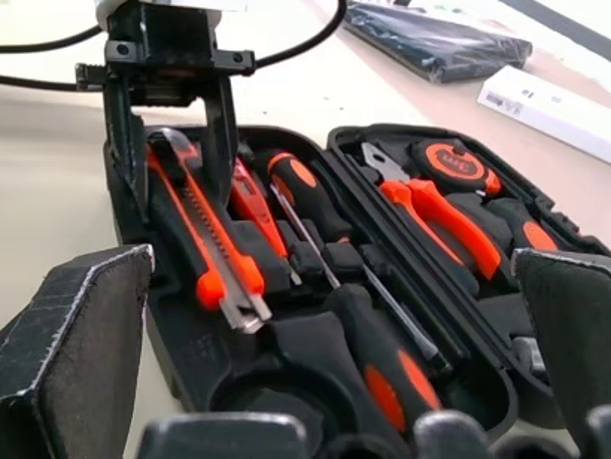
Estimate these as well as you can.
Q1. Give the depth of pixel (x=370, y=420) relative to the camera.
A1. around 23.0 cm

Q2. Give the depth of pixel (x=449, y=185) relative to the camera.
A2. around 39.8 cm

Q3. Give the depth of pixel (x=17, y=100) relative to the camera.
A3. around 38.5 cm

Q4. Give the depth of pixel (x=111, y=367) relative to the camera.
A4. around 7.7 cm

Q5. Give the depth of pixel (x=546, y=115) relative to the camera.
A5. around 59.0 cm

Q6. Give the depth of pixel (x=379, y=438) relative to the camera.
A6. around 22.4 cm

